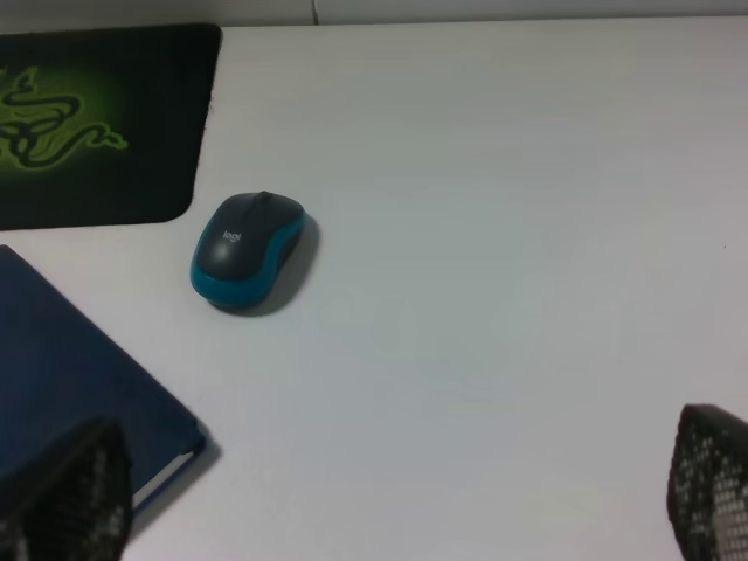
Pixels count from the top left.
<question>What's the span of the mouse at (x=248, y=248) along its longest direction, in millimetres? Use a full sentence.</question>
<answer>Physically, the mouse at (x=248, y=248) is about 83 mm in length.</answer>
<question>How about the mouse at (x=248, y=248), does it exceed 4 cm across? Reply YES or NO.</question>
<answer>YES</answer>
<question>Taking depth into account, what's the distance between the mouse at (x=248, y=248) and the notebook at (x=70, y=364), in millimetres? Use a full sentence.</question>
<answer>As the crow flies, the mouse at (x=248, y=248) to the notebook at (x=70, y=364) is 124 mm.</answer>
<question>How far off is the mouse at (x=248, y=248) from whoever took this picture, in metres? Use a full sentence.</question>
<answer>The mouse at (x=248, y=248) has a depth from the camera of 0.431 m.</answer>
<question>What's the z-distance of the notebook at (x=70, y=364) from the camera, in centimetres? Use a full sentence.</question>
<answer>The range from the camera to the notebook at (x=70, y=364) is 42.0 cm.</answer>
